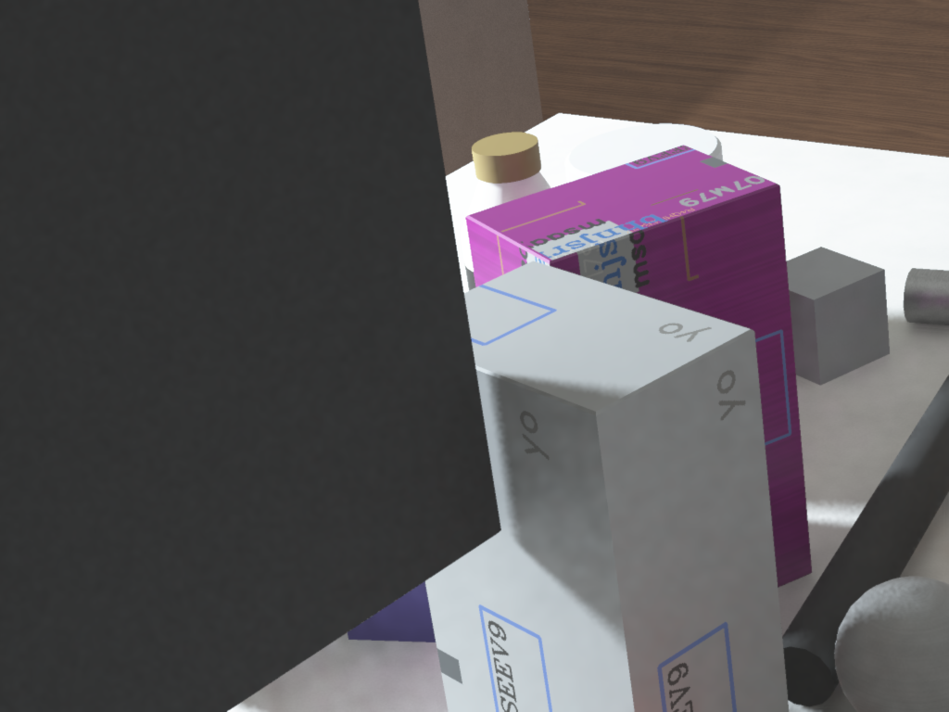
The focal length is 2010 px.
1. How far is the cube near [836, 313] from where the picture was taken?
36.3 inches
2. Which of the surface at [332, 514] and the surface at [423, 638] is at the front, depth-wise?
The surface at [332, 514]
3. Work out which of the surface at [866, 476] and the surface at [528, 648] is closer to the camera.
The surface at [528, 648]
